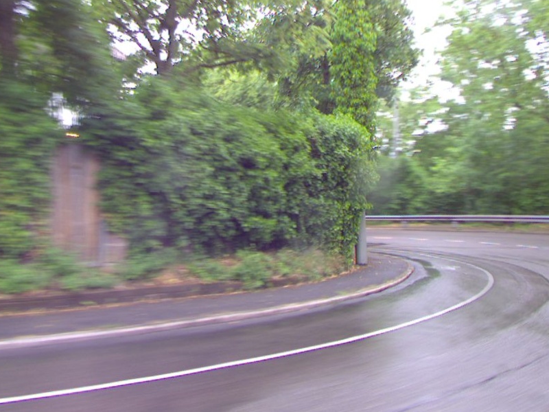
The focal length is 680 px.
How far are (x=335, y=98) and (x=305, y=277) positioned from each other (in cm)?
692

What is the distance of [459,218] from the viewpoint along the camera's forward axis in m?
44.9

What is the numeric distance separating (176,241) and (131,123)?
93.2 inches

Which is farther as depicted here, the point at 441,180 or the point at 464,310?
the point at 441,180

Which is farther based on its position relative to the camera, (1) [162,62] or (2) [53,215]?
(1) [162,62]

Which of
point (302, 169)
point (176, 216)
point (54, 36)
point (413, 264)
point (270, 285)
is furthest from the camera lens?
point (413, 264)

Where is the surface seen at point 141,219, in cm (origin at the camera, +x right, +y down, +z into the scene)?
(-220, 21, 1097)

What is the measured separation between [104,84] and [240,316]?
513 centimetres

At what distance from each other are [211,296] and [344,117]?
7921 mm

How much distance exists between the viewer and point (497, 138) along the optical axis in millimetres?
42036

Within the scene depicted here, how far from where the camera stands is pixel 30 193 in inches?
370

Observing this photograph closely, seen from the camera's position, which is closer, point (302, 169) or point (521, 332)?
point (521, 332)

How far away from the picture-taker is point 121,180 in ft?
35.2

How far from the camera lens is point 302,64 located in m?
23.4

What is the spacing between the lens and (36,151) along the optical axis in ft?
30.8

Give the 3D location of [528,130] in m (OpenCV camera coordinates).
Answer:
(13.14, -3.83, 37.89)

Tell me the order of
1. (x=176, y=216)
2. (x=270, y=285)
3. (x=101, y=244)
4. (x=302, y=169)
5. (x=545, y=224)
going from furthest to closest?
(x=545, y=224), (x=302, y=169), (x=270, y=285), (x=176, y=216), (x=101, y=244)

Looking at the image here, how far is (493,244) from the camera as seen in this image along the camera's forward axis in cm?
2776

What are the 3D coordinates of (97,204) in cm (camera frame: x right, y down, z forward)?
(-284, -3, 1060)

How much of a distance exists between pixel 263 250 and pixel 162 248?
10.5 feet

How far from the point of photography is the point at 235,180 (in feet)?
43.4

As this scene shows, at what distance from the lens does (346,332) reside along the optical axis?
58.8 ft

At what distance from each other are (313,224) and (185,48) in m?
5.33
